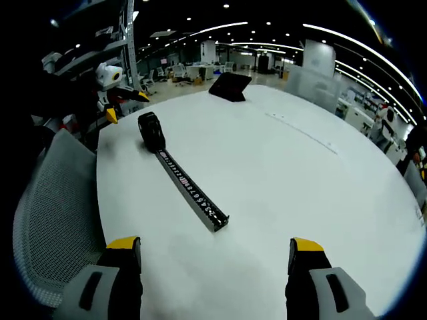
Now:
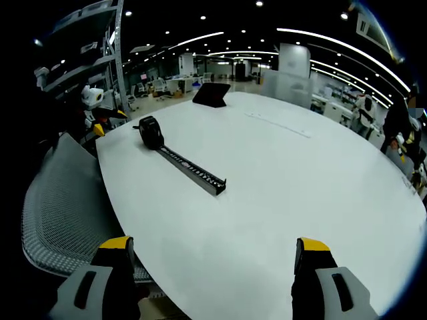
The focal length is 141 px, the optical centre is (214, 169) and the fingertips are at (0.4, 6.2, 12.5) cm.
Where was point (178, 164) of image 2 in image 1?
[176, 178]
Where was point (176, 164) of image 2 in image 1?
[173, 177]
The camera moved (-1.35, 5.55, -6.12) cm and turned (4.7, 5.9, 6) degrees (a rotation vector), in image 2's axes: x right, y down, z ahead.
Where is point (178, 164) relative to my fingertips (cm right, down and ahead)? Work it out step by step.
In image 1: (176, 178)
Lens distortion: small
Corrected for the turn = (176, 178) rotated by (-4.7, -5.9, -6) degrees = (161, 195)
Shift in y = 195 - 164 = 31 px
Pixels from centre = 195 - 169 = 26 px
Depth = (focal length * move down - pixels from centre * move ahead) / shift = (141 * 5.55 - 26 * (-6.12)) / 31 = (782.55 - (-159.12)) / 31 = 941.67 / 31 = 30.4 cm
Right of the camera: about -8.0 cm
Down from the camera: about -1.2 cm
Offset = (right, down, depth) - fingertips = (-8.0, -1.2, 30.4) - (0.4, 6.2, 12.5) = (-8.4, -7.4, 17.9) cm
Between the fingers? no
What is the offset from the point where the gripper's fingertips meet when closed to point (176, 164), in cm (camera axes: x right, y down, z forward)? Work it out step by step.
In image 1: (173, 177)
Lens distortion: small
Corrected for the turn = (173, 177) rotated by (-4.7, -5.9, -6) degrees = (158, 194)
Shift in y = 194 - 164 = 30 px
Pixels from centre = 194 - 169 = 25 px
Depth = (focal length * move down - pixels from centre * move ahead) / shift = (141 * 5.55 - 25 * (-6.12)) / 30 = (782.55 - (-153)) / 30 = 935.55 / 30 = 31.2 cm
Right of the camera: about -8.7 cm
Down from the camera: about -1.2 cm
Offset = (right, down, depth) - fingertips = (-8.7, -1.2, 31.2) - (0.4, 6.2, 12.5) = (-9.1, -7.4, 18.7) cm
Between the fingers? no
